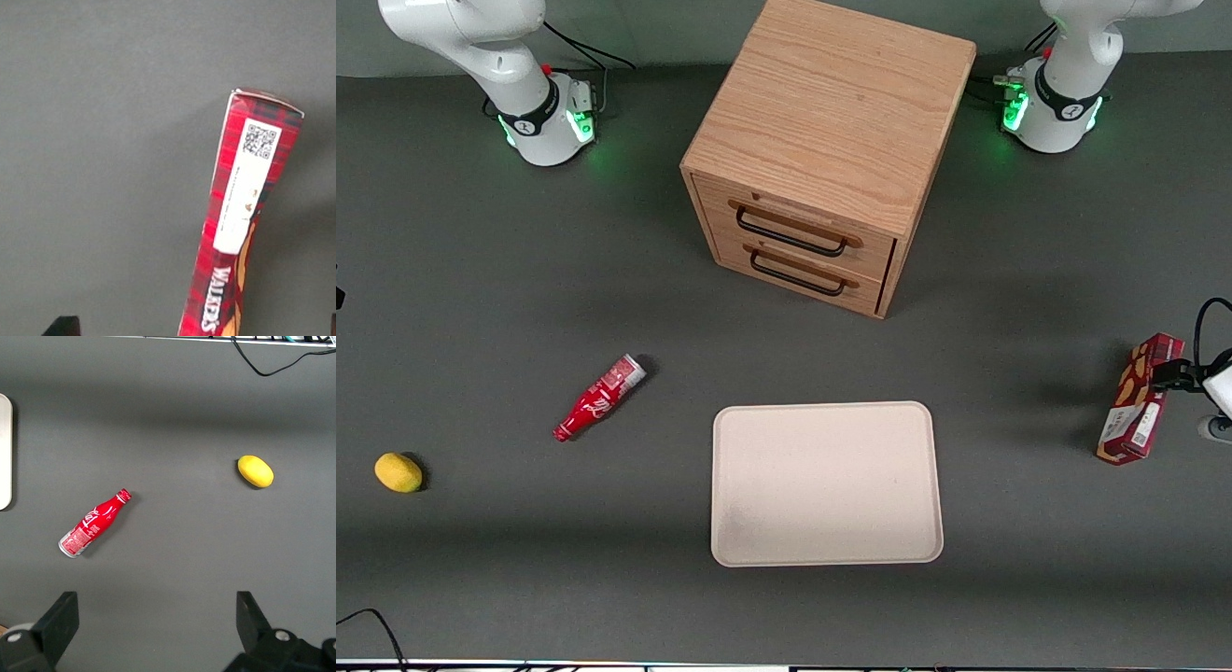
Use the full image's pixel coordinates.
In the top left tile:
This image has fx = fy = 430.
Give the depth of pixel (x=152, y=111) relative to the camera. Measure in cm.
Approx. 33.2 centimetres.

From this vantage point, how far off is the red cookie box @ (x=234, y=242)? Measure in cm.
Approx. 23.3 centimetres.

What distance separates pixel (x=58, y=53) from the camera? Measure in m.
Approx. 0.336 metres.

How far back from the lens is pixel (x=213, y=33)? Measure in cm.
Approx. 31.2 centimetres.

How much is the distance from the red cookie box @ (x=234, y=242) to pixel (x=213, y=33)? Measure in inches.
Approx. 6.3 inches.

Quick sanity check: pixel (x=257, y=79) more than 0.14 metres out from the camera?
Yep.

